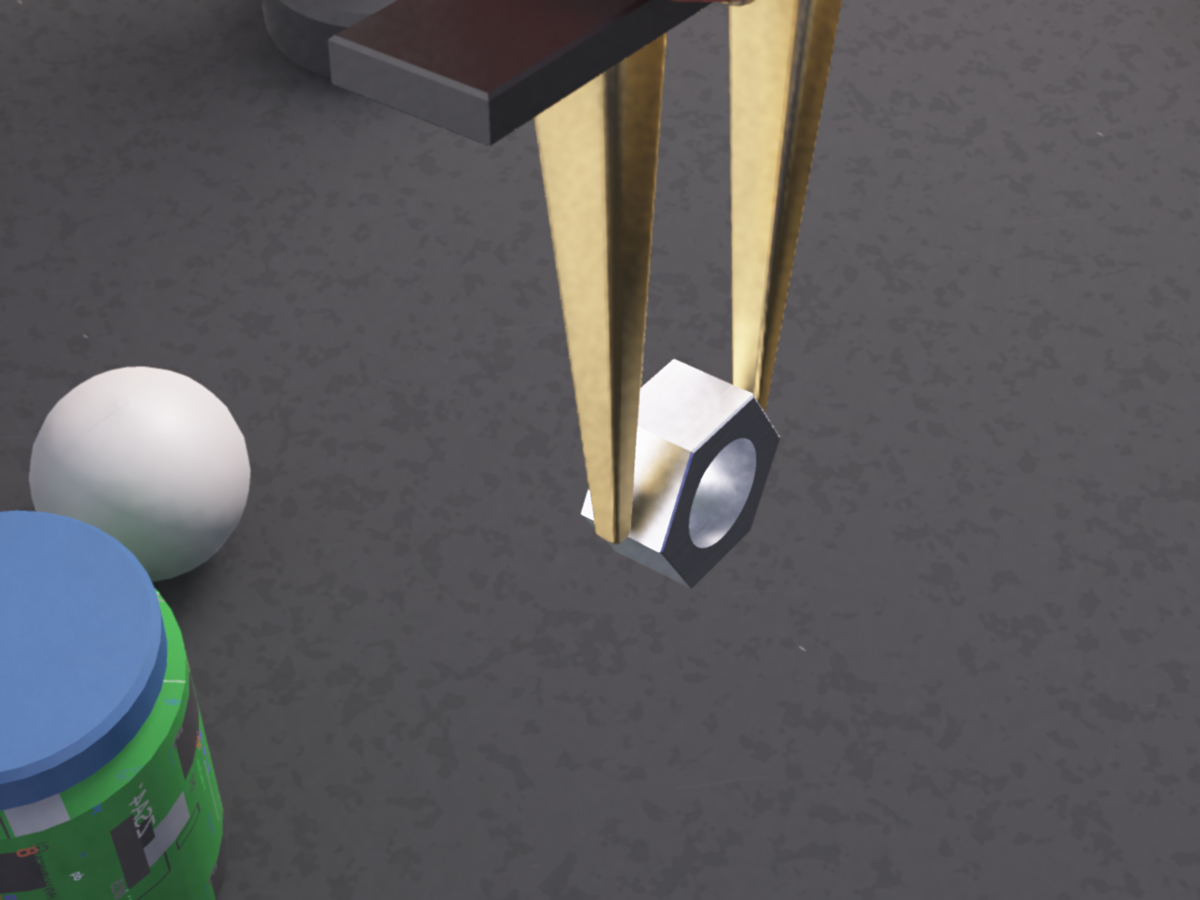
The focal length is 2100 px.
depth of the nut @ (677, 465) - 282 mm.
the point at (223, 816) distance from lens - 592 mm.
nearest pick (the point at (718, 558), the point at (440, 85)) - The point at (440, 85).
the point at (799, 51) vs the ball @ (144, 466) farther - The ball @ (144, 466).
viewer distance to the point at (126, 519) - 621 mm.
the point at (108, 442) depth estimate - 620 mm.
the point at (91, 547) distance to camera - 530 mm.
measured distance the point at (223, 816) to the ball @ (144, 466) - 106 mm.
